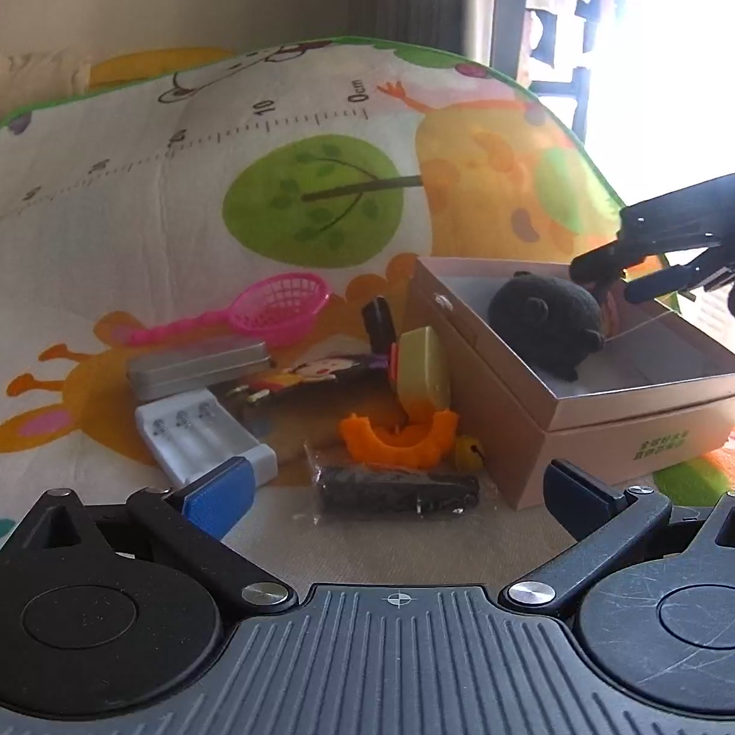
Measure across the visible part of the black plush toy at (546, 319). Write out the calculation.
Real span ≈ 8.5 cm
Edge pixels: (502, 285), (591, 355)
Span in the image = √((591 − 502)² + (355 − 285)²) = 113 px
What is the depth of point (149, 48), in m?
0.800
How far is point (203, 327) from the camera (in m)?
0.315
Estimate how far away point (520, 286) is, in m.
0.325
